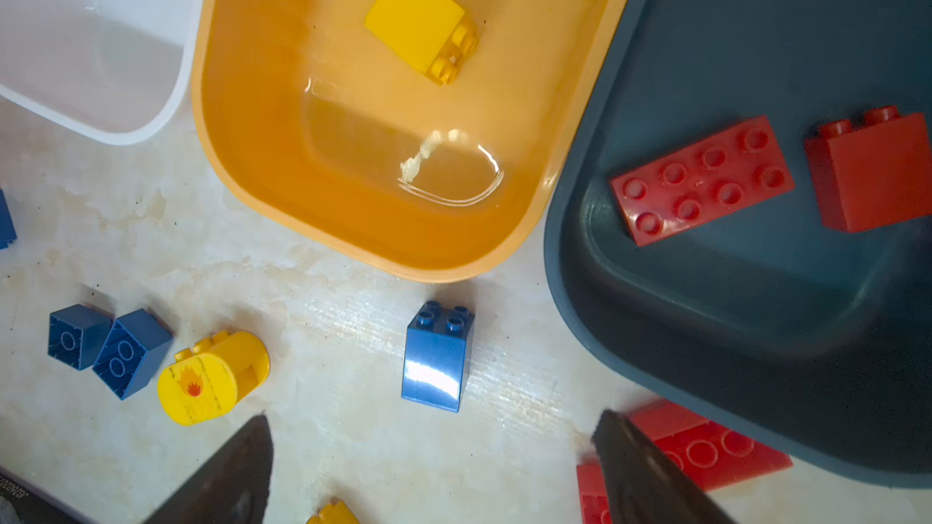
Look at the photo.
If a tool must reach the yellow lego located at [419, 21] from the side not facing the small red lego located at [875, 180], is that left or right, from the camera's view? left
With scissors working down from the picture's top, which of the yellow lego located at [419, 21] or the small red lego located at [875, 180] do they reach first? the yellow lego
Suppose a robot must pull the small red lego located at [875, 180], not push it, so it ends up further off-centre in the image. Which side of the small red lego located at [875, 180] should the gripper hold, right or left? right
